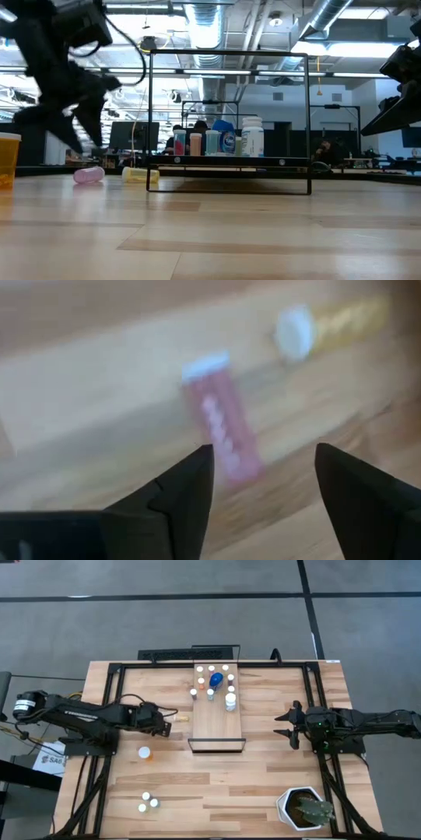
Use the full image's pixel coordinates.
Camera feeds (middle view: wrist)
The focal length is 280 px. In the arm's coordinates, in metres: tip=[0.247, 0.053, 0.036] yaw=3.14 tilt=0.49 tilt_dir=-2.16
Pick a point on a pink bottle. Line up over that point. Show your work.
Pink bottle: at (220, 414)
Spot straight below the gripper: (234, 447)
Offset right in the image ~ -0.007 m
Offset up in the image ~ 0.018 m
Image right, in the arm's axes = (cos(yaw), sin(yaw)) = (cos(3.14), sin(3.14)) = (-1.000, 0.002)
Image up, in the arm's axes = (-sin(yaw), cos(yaw)) = (-0.002, -1.000)
Move = offset right * image right + offset up * image up = -0.007 * (-1.000, 0.002) + 0.018 * (-0.002, -1.000) = (0.007, -0.018) m
New position = tip + move = (0.247, 0.053) + (0.007, -0.018) = (0.254, 0.035) m
Length of the move = sqrt(0.007**2 + (-0.018)**2) = 0.019 m
Lined up already (within 0.02 m)? 0.019 < 0.02, so yes
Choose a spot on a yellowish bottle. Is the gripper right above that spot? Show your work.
Yellowish bottle: at (329, 323)
Spot straight below the gripper: (234, 447)
Offset right in the image ~ 0.062 m
Offset up in the image ~ 0.075 m
Image right, in the arm's axes = (cos(yaw), sin(yaw)) = (cos(3.14), sin(3.14)) = (-1.000, 0.002)
Image up, in the arm's axes = (-sin(yaw), cos(yaw)) = (-0.002, -1.000)
Move = offset right * image right + offset up * image up = 0.062 * (-1.000, 0.002) + 0.075 * (-0.002, -1.000) = (-0.062, -0.075) m
New position = tip + move = (0.247, 0.053) + (-0.062, -0.075) = (0.185, -0.022) m
Length of the move = sqrt((-0.062)**2 + (-0.075)**2) = 0.097 m
Lined up (within 0.02 m)? 0.097 >= 0.02, so no
